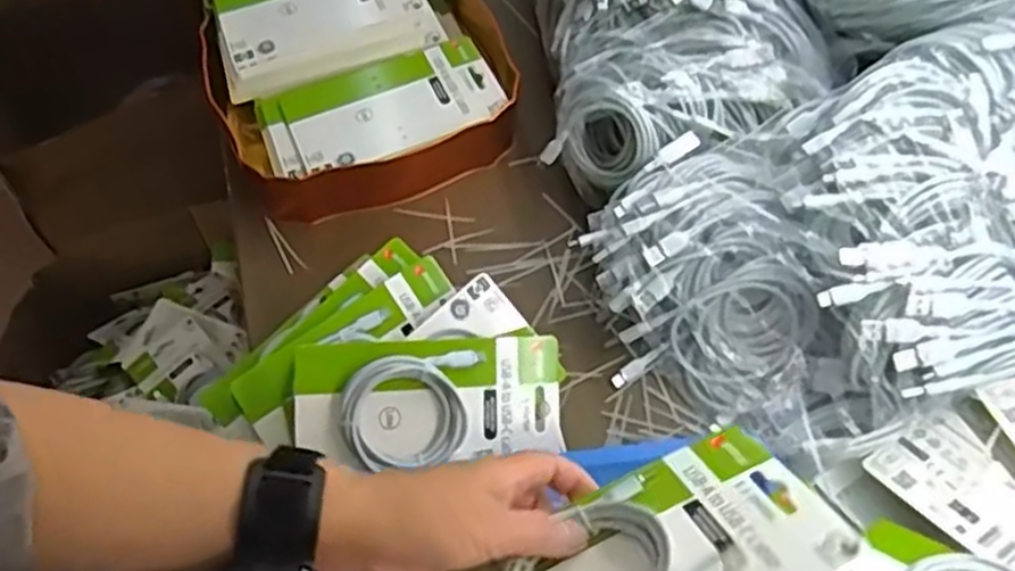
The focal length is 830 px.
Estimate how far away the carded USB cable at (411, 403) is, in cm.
54.9
